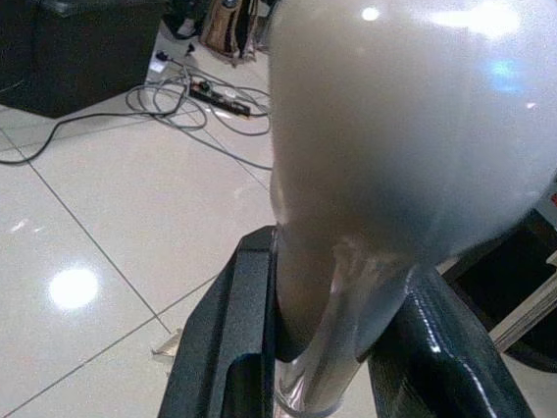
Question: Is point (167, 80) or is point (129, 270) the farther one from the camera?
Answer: point (167, 80)

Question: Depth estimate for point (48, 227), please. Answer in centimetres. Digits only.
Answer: 81.0

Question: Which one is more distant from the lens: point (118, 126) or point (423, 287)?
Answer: point (118, 126)

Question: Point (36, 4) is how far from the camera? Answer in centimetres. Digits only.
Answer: 80.4

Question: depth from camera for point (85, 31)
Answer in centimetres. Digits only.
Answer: 90.4

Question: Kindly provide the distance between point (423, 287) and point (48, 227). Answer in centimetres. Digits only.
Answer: 89.0

